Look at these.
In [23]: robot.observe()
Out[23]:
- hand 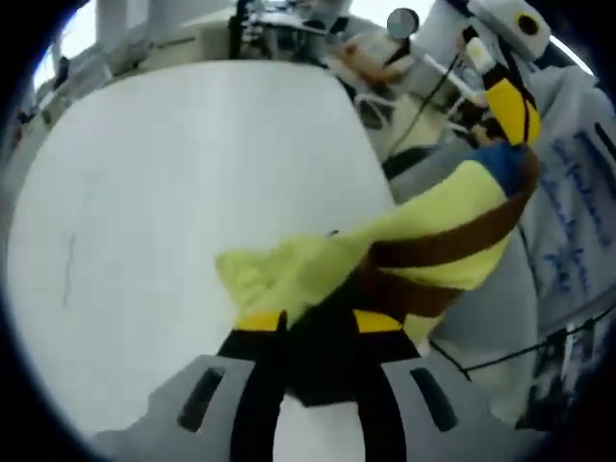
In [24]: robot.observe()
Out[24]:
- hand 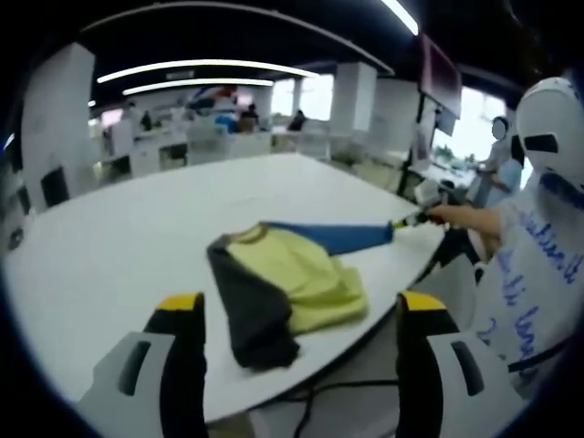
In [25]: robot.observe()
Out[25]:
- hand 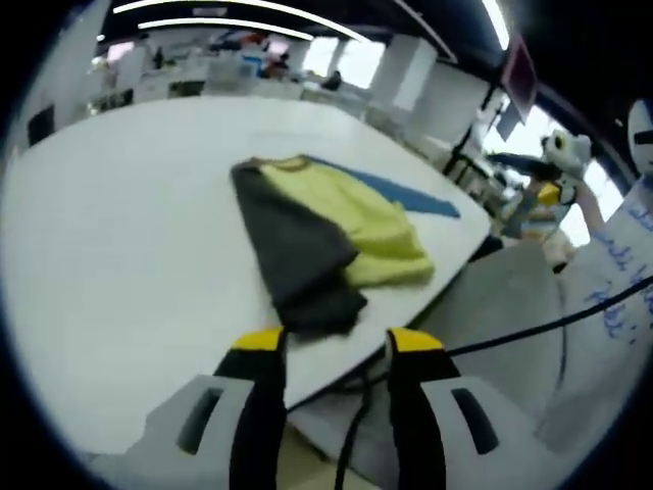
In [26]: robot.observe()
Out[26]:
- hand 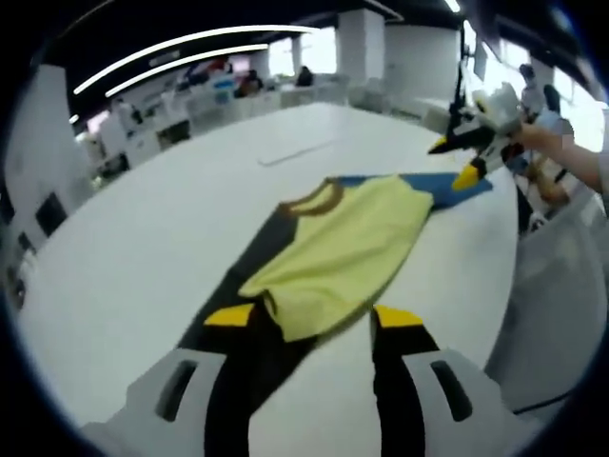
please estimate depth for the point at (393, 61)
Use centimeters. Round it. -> Roughly 330 centimetres from the viewpoint.
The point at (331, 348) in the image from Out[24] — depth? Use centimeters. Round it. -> Looks like 26 centimetres.
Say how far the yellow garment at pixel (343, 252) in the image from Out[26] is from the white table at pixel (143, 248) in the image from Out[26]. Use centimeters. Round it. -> It's about 37 centimetres.
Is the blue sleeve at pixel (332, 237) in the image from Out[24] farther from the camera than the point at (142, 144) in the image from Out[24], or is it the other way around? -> The point at (142, 144) in the image from Out[24], I'd say.
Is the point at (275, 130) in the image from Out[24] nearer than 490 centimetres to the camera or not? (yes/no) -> yes
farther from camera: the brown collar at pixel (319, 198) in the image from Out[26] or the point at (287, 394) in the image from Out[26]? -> The brown collar at pixel (319, 198) in the image from Out[26] is further.
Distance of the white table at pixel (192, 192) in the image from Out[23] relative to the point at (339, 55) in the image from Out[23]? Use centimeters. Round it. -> Roughly 138 centimetres.
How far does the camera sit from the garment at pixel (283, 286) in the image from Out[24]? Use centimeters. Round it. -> About 37 centimetres.
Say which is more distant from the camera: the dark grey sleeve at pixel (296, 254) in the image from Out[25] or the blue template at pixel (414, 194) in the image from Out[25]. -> The blue template is the farther one.
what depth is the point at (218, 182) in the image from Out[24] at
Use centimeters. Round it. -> 83 centimetres or so.
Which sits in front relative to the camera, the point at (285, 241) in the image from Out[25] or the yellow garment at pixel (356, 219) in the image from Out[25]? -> The point at (285, 241) in the image from Out[25], by the look of it.
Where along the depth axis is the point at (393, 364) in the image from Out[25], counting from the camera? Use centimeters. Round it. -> Around 8 centimetres.
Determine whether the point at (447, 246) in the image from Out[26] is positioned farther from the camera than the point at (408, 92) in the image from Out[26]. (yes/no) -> no
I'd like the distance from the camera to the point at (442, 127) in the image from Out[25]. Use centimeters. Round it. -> Approximately 397 centimetres.
